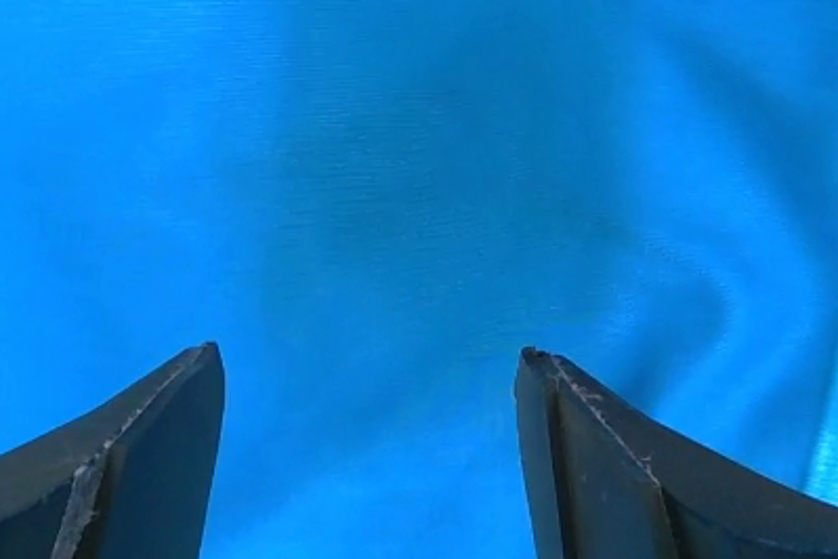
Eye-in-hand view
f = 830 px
How far does the TCP still need to travel forward to reach the level of the bright blue shiny cloth @ (389, 80)? Reply in plain English.
The fingertips would draw level with the bright blue shiny cloth @ (389, 80) after a forward move of 48 mm.

Estimate how far the bright blue shiny cloth @ (389, 80) sits to the left or right of the gripper tips. Reply in plain English.
Lining my fingers up with the bright blue shiny cloth @ (389, 80) takes a sideways move of 3 mm right.

